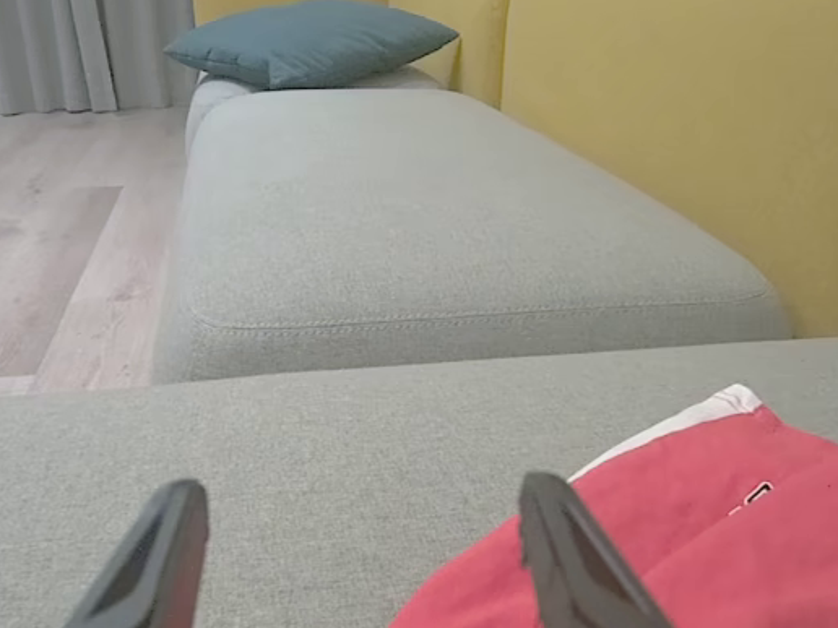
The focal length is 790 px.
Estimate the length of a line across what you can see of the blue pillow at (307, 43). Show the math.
True span ≈ 65.5 cm
Edges: (166, 48), (456, 38)
Span in pixels = √((456 - 166)² + (48 - 38)²) = 290 px
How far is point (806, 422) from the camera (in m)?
0.398
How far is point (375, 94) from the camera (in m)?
1.469
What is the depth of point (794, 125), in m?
0.732
